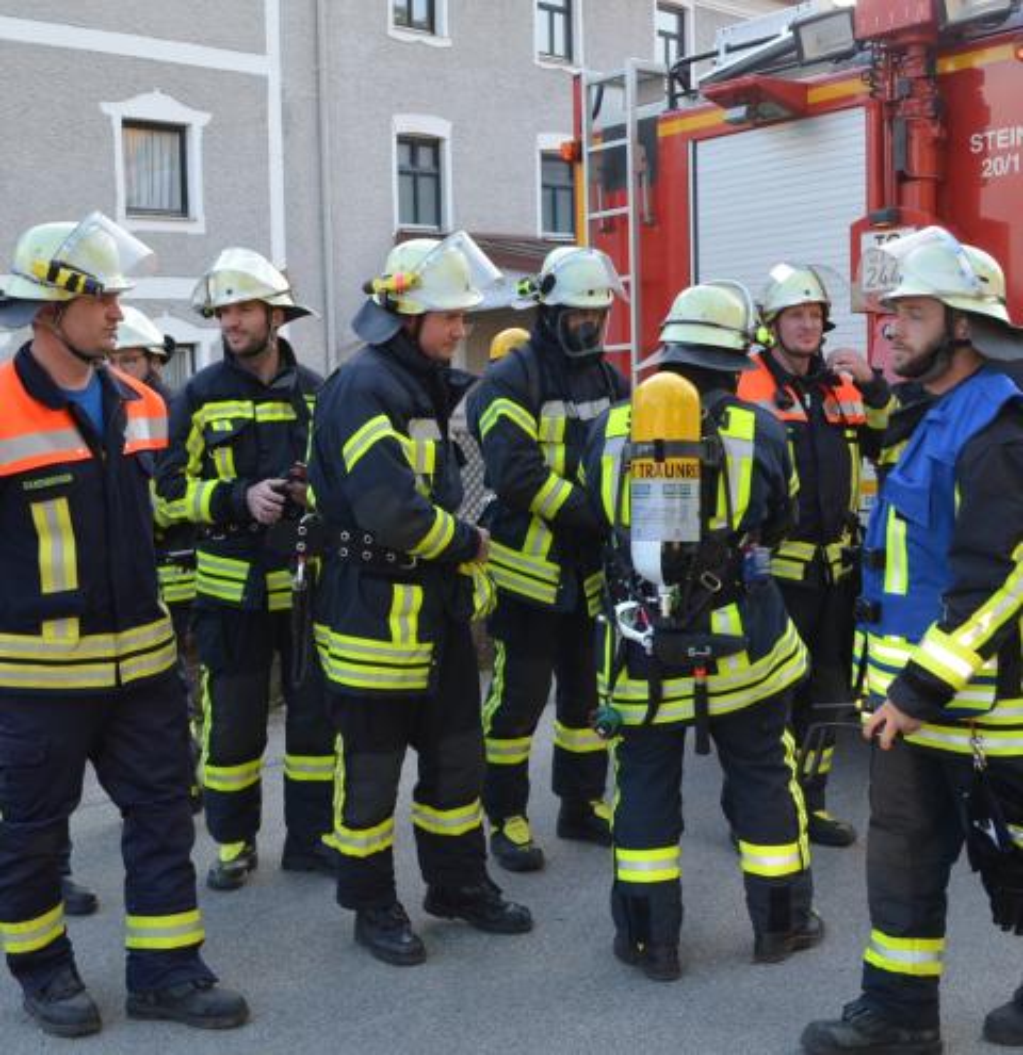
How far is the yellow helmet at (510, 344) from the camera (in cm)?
682.0
